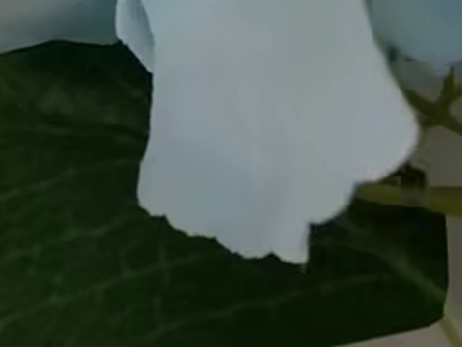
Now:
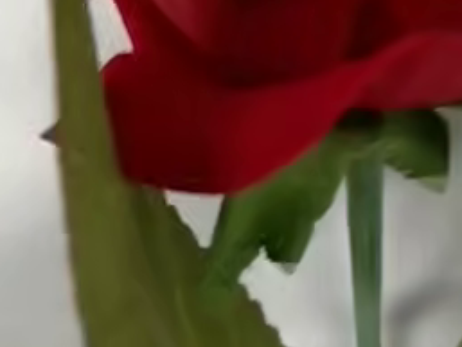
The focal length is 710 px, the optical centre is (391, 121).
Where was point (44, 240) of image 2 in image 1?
out of view
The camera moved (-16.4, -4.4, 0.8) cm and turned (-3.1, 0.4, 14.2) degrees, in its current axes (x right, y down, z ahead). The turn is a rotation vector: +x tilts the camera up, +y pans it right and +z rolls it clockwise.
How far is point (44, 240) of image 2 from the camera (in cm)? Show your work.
In image 1: out of view, so can't triangulate
Depth: about 13.9 cm
